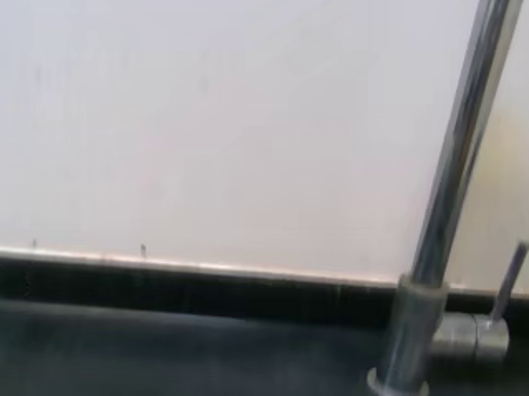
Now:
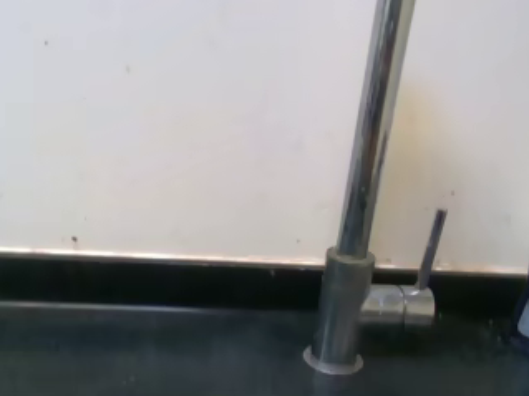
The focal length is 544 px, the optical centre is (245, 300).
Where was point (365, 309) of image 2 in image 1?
[436, 339]
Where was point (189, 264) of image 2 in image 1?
[255, 277]
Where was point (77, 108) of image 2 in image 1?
[151, 121]
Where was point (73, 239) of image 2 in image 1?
[142, 247]
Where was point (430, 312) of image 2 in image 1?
[503, 345]
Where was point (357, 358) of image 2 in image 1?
[423, 386]
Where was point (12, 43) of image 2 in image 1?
[91, 56]
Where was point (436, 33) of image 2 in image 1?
[528, 49]
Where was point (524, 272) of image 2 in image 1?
out of view
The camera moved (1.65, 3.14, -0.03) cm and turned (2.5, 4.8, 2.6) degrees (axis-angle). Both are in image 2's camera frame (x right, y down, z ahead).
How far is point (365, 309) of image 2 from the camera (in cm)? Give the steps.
In image 1: (436, 339)
Lens distortion: small
With the camera's turn undone = (436, 339) rotated by (-2.5, -4.8, -2.6) degrees = (389, 354)
Parallax in y = 354 - 309 = 45 px
Pixels from centre = 354 - 300 = 54 px
Depth = (focal length * move down - pixels from centre * move ahead) / parallax = (544 * 3.14 - 54 * (-0.03)) / 45 = (1708.16 - (-1.62)) / 45 = 1709.78 / 45 = 38.0 cm
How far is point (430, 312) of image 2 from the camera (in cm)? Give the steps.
In image 1: (503, 345)
Lens distortion: small
With the camera's turn undone = (503, 345) rotated by (-2.5, -4.8, -2.6) degrees = (452, 357)
Parallax in y = 357 - 312 = 45 px
Pixels from centre = 357 - 300 = 57 px
Depth = (focal length * move down - pixels from centre * move ahead) / parallax = (544 * 3.14 - 57 * (-0.03)) / 45 = (1708.16 - (-1.71)) / 45 = 1709.87 / 45 = 38.0 cm
